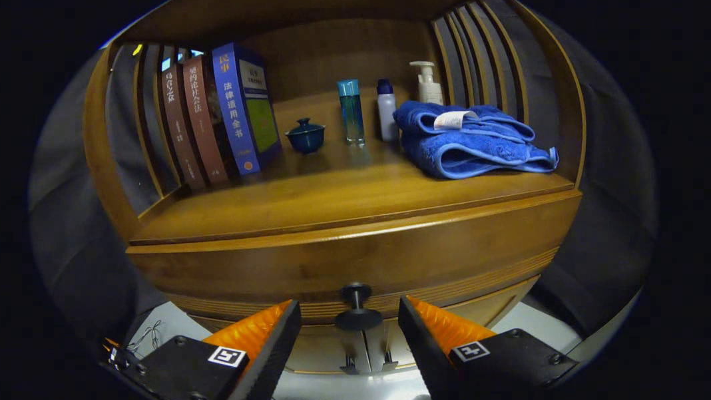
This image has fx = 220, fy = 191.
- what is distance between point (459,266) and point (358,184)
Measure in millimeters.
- Roughly 124 mm.
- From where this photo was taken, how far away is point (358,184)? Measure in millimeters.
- Close to 206 mm.
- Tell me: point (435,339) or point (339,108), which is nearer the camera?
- Point (435,339) sits closer.
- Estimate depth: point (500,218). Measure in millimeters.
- Its depth is about 136 mm.
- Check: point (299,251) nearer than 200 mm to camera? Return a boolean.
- true
